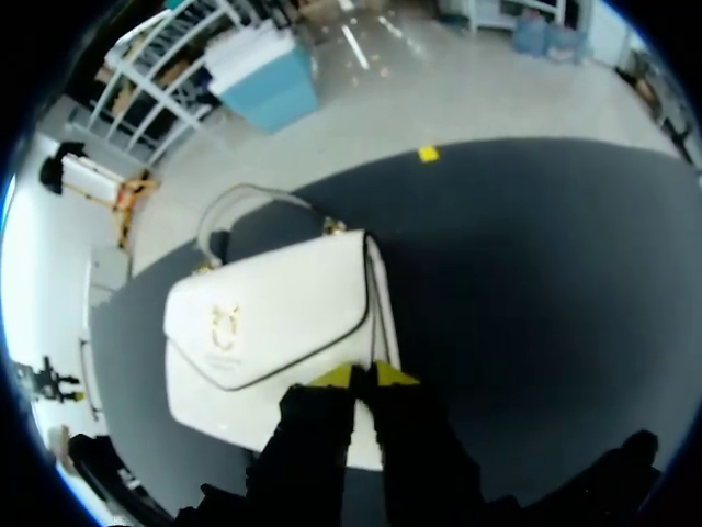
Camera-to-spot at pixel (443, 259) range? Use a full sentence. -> The distance from the camera to the spot at pixel (443, 259) is 161 mm.
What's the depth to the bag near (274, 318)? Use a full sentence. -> From the look of it, the bag near (274, 318) is 141 mm from the camera.
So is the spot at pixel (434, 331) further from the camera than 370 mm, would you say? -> no
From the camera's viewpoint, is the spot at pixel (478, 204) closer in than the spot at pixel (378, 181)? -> yes
